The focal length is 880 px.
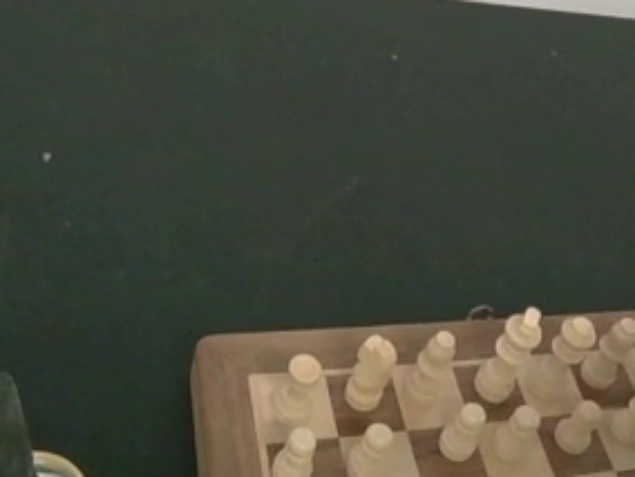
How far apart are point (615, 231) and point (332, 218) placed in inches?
7.20

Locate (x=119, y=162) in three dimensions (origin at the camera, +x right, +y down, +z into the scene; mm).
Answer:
(-107, -42, 492)

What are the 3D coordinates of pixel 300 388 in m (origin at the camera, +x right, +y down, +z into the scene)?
(-0.006, 0.059, 0.361)

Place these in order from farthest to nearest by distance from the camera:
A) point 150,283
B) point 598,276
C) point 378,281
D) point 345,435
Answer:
point 598,276 > point 378,281 > point 150,283 > point 345,435

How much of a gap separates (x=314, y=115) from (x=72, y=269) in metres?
0.184

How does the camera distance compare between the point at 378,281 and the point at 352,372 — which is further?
the point at 378,281

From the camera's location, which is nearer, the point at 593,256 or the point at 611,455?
the point at 611,455

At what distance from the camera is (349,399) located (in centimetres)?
38.8

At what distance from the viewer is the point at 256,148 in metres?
0.520

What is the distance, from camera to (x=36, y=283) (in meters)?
0.431

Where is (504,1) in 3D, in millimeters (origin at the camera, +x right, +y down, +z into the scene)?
(160, -203, 726)

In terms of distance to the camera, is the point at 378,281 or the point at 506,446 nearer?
the point at 506,446

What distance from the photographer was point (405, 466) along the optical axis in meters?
0.375

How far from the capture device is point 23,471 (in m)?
0.103

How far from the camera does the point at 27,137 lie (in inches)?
19.37

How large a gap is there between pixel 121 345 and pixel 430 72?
30.3 centimetres

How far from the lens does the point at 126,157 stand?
49.6 centimetres

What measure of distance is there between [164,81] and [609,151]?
302 millimetres

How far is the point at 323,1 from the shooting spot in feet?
2.107

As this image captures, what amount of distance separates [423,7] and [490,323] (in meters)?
0.320

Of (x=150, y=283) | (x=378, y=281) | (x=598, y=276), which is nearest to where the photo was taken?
(x=150, y=283)

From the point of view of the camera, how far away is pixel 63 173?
47.9 cm

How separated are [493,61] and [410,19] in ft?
0.234
